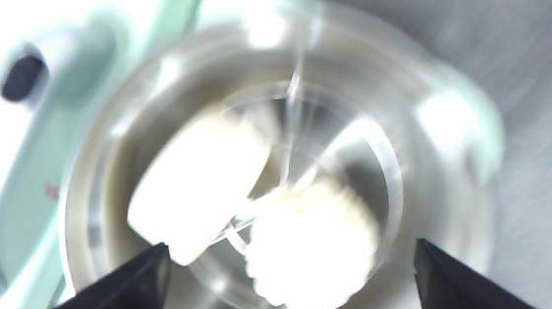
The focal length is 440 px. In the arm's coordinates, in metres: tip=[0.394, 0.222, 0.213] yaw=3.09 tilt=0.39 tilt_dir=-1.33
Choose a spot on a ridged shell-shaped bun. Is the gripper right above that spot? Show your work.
Ridged shell-shaped bun: pixel (312, 247)
Going straight down, the gripper lands at: (309, 222)
Gap right in the picture ≈ 0.002 m
Gap up in the picture ≈ -0.010 m
Picture right, in the arm's axes = (cos(yaw), sin(yaw)) = (cos(3.09), sin(3.09)) = (-0.999, 0.052)
Picture up, in the arm's axes = (-sin(yaw), cos(yaw)) = (-0.052, -0.999)
Move = gap right * picture right + gap up * picture up = 0.002 * (-0.999, 0.052) + (-0.010) * (-0.052, -0.999) = (-0.001, 0.010) m
Goal = tip + move = (0.394, 0.222) + (-0.001, 0.010) = (0.393, 0.232) m
Distance to move = sqrt((-0.001)^2 + 0.010^2) = 0.010 m
Lined up (within 0.02 m)? 0.010 < 0.02, so yes
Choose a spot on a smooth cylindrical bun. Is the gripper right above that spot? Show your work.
Smooth cylindrical bun: pixel (200, 182)
Going straight down, the gripper lands at: (309, 222)
Gap right in the picture ≈ -0.041 m
Gap up in the picture ≈ 0.016 m
Picture right, in the arm's axes = (cos(yaw), sin(yaw)) = (cos(3.09), sin(3.09)) = (-0.999, 0.052)
Picture up, in the arm's axes = (-sin(yaw), cos(yaw)) = (-0.052, -0.999)
Move = gap right * picture right + gap up * picture up = -0.041 * (-0.999, 0.052) + 0.016 * (-0.052, -0.999) = (0.040, -0.018) m
Goal = tip + move = (0.394, 0.222) + (0.040, -0.018) = (0.434, 0.204) m
Distance to move = sqrt(0.040^2 + (-0.018)^2) = 0.044 m
Lined up (within 0.02 m)? 0.044 >= 0.02, so no
